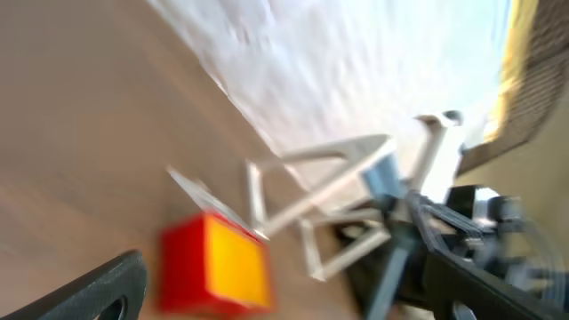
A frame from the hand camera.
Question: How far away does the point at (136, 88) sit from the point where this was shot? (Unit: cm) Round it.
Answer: 37 centimeters or so.

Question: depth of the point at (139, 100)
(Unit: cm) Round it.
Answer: Roughly 36 centimeters from the viewpoint.

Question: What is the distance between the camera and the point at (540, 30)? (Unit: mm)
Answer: The point at (540, 30) sits about 732 millimeters away.

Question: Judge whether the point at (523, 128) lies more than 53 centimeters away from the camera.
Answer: yes

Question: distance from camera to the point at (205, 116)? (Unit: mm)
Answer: Maybe 519 millimeters.

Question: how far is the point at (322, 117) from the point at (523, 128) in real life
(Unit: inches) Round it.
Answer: My estimate is 32 inches.

